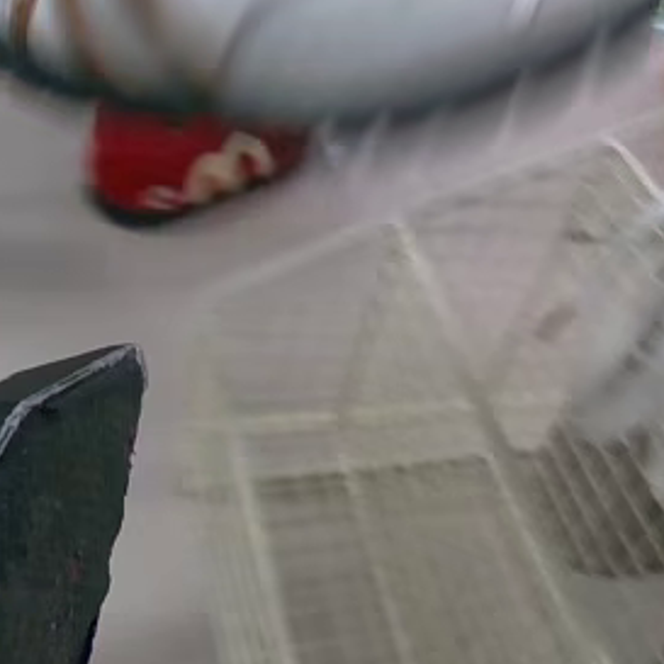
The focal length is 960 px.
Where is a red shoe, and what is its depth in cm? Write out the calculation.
Position in the image: (159, 171)
Opposite edges: (87, 162), (268, 183)
Size in pixels = √((268 - 87)² + (183 - 162)²) = 182 px
True size ≈ 8.9 cm
Distance = focal length × true size / size in pixels = 960 × 8.9 / 182 = 46.9 cm
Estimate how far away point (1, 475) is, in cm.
6.9
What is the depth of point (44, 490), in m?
0.08
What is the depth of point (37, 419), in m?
0.08
